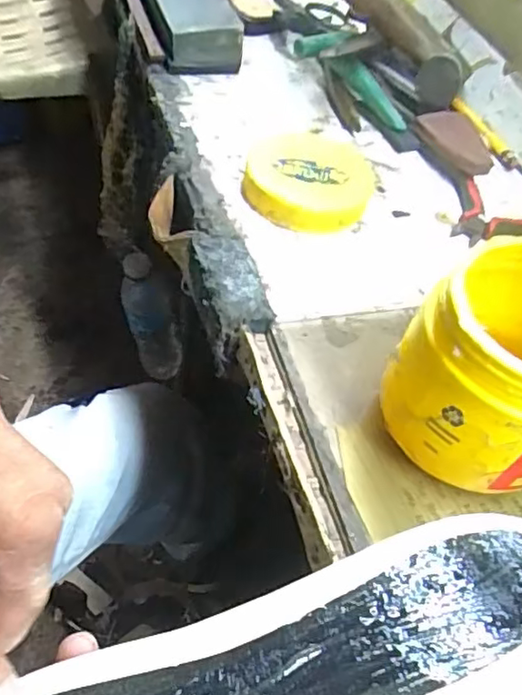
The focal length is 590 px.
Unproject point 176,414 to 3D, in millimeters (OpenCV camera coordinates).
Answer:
(-77, 63, 526)

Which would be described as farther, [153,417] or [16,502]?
[153,417]

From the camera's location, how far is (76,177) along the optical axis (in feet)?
4.705

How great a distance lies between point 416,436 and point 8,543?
0.638ft

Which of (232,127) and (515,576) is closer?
(515,576)

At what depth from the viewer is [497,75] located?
1.817 feet

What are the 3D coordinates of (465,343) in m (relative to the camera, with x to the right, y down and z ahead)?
(0.080, 0.001, 0.251)

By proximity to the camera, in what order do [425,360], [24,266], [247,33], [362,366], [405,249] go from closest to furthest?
[425,360] < [362,366] < [405,249] < [247,33] < [24,266]

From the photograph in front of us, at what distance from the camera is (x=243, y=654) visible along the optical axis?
0.190 m

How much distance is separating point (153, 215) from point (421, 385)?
10.00 inches

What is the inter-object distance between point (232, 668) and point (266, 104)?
1.537 feet

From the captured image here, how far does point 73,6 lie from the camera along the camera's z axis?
120.1 centimetres

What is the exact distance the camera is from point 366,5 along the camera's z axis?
0.532 m

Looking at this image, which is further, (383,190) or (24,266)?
(24,266)

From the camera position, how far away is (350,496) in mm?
292

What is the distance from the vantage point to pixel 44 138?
1.491 meters

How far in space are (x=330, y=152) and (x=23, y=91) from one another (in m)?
0.864

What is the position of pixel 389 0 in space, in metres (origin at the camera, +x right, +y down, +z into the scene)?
(0.097, -0.267, 0.529)

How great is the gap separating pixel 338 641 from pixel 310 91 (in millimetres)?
490

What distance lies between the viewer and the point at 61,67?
3.676 feet

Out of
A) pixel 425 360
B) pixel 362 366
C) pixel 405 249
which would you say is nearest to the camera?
pixel 425 360

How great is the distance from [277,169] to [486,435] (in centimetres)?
25.9

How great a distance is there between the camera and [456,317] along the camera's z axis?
0.837 ft
